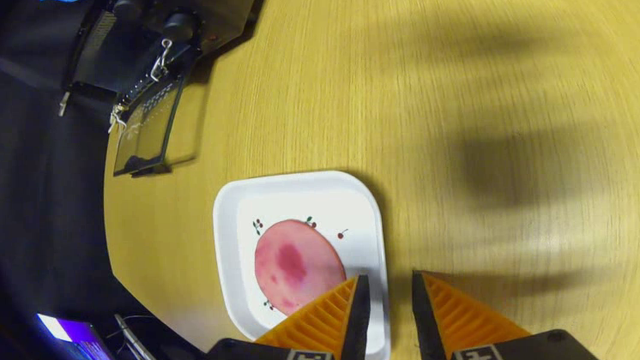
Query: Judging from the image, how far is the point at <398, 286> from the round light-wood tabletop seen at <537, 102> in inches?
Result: 6.6 inches.
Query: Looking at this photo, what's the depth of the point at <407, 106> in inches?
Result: 7.0 inches.
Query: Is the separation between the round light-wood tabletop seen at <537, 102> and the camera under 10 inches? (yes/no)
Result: Yes.
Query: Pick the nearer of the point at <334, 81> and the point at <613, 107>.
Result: The point at <613, 107>.
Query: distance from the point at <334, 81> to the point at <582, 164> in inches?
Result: 7.6 inches.
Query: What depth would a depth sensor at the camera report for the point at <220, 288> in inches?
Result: 11.2 inches.
